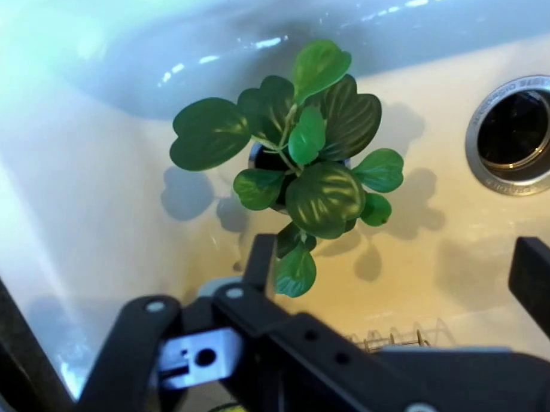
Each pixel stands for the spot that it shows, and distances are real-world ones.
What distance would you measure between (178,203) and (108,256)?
107 mm

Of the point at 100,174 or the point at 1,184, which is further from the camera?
the point at 100,174

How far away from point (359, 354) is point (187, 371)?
51 millimetres

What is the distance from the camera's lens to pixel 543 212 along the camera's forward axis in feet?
1.356

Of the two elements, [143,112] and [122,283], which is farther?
[143,112]

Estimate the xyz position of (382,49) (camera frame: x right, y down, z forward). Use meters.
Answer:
(0.089, -0.130, 0.359)

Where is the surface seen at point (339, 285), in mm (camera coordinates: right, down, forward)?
(68, 84, 457)

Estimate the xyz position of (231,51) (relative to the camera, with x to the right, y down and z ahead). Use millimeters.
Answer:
(-35, -125, 358)

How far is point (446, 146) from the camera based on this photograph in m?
0.395

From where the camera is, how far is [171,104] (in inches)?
14.92

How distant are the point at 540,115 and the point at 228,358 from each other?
0.397 meters

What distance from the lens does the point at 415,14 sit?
0.341 m

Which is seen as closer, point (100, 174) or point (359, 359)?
point (359, 359)

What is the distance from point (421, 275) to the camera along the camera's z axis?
44.8 cm

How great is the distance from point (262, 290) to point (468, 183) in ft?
1.126

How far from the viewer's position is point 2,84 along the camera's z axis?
0.793 ft

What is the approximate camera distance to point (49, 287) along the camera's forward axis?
260 mm

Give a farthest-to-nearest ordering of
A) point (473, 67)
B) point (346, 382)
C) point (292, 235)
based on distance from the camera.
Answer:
point (473, 67) > point (292, 235) > point (346, 382)

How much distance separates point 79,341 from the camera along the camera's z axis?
10.75 inches

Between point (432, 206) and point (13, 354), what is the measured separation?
349 mm

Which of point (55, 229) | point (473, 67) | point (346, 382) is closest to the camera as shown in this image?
point (346, 382)

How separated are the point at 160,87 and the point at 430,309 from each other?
34.7 centimetres

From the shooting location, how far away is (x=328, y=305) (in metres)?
0.466
